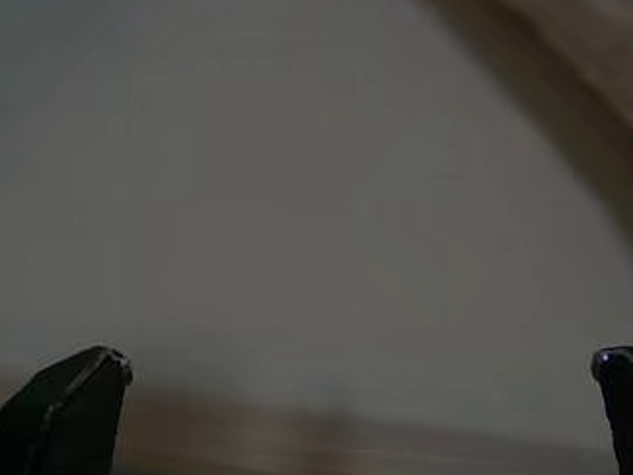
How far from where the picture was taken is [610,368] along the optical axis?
0.351ft

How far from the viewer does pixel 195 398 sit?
1.136ft

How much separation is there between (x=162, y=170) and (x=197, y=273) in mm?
61

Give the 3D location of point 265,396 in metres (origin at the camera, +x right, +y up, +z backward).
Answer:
(-0.022, -0.068, -0.337)

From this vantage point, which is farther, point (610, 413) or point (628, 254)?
point (628, 254)

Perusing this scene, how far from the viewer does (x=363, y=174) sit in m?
0.361

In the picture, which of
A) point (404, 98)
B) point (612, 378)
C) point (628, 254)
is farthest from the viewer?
point (404, 98)

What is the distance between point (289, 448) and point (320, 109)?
159 millimetres

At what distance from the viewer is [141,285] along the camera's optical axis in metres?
0.370

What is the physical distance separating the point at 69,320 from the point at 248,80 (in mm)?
147

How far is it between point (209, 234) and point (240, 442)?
0.319ft

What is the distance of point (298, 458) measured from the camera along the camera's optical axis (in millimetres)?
344

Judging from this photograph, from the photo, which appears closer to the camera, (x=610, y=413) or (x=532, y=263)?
(x=610, y=413)

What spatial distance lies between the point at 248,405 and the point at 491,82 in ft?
0.589

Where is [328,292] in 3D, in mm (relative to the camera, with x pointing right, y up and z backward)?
(5, -24, -344)

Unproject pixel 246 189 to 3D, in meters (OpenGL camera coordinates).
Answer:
(-0.033, 0.022, -0.376)

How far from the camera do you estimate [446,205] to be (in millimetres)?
344

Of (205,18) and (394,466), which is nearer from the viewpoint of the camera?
(394,466)

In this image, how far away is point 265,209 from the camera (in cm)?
36.9

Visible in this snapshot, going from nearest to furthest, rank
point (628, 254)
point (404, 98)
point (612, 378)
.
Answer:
point (612, 378), point (628, 254), point (404, 98)

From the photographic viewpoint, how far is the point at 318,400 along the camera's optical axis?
0.331 meters

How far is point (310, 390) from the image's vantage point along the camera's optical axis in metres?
0.332

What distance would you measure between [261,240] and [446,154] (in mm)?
91
